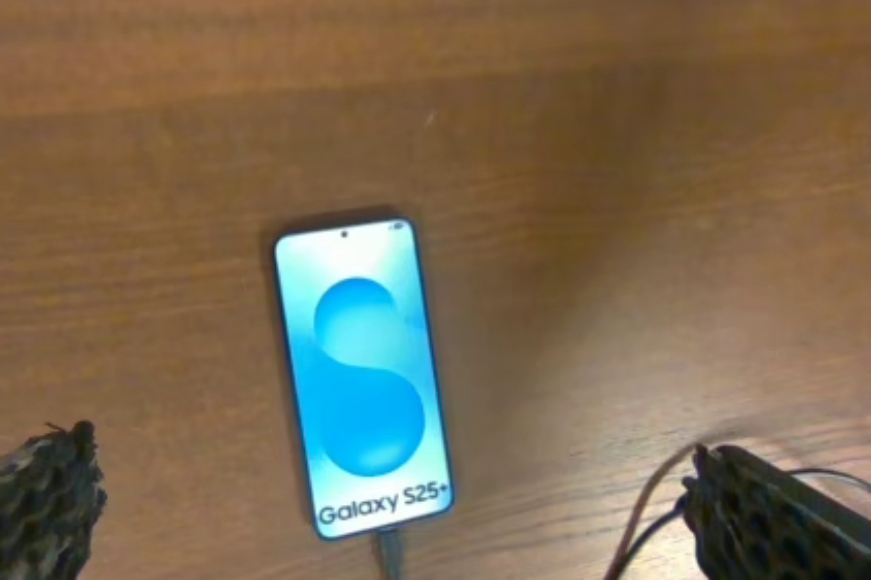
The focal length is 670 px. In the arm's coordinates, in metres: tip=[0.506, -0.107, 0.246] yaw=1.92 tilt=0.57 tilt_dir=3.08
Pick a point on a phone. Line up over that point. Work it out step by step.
Phone: at (347, 267)
Going straight down, the gripper lands at: (278, 335)
Offset right in the picture ≈ 0.034 m
Offset up in the picture ≈ 0.035 m
Picture right, in the arm's axes = (cos(yaw), sin(yaw)) = (cos(1.92), sin(1.92)) = (-0.342, 0.940)
Picture up, in the arm's axes = (-sin(yaw), cos(yaw)) = (-0.940, -0.342)
Move = offset right · picture right + offset up · picture up = 0.034 · (-0.342, 0.940) + 0.035 · (-0.940, -0.342) = (-0.045, 0.020) m
Goal = tip + move = (0.506, -0.107) + (-0.045, 0.020) = (0.461, -0.087) m
Length of the move = √((-0.045)² + 0.020²) = 0.049 m
Already lined up (within 0.02 m)? 0.049 ≥ 0.02, so no
